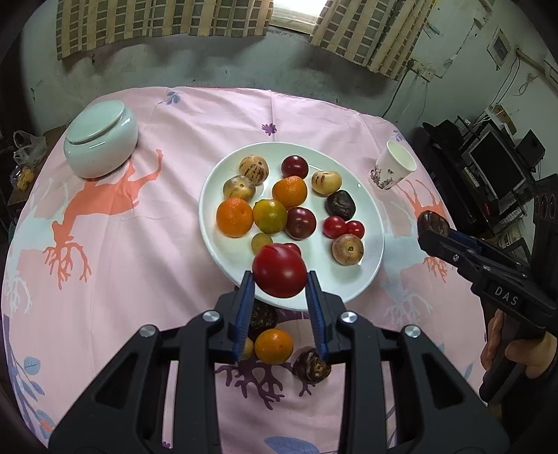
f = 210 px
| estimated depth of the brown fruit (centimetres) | 26 |
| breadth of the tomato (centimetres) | 3 |
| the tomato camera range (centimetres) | 11 |
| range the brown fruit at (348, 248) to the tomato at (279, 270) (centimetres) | 17 |
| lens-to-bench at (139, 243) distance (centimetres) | 22 |
